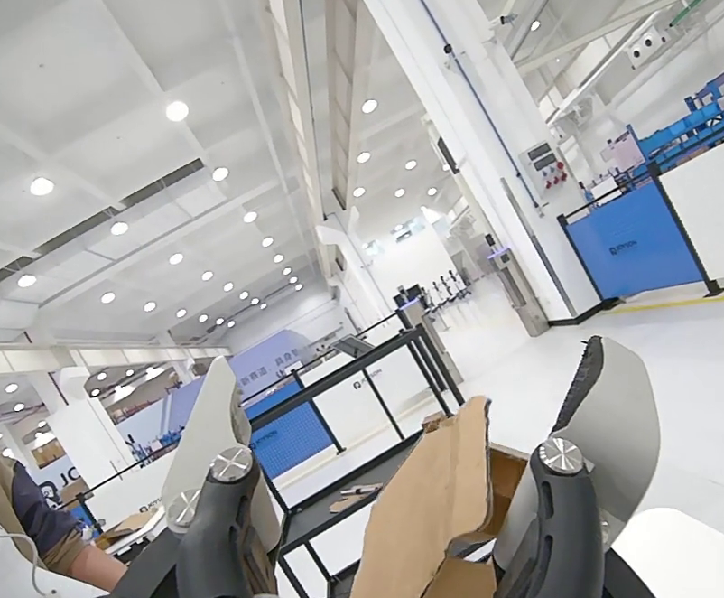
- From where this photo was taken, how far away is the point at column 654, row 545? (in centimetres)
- 53.9 cm
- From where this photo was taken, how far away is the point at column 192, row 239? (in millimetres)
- 6123 mm
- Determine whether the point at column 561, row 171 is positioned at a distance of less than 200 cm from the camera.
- Nope
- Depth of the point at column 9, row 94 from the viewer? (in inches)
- 130.1 in
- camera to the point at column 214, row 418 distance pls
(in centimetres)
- 10.7 cm
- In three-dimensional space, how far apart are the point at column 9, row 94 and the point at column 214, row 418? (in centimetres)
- 429.2 cm
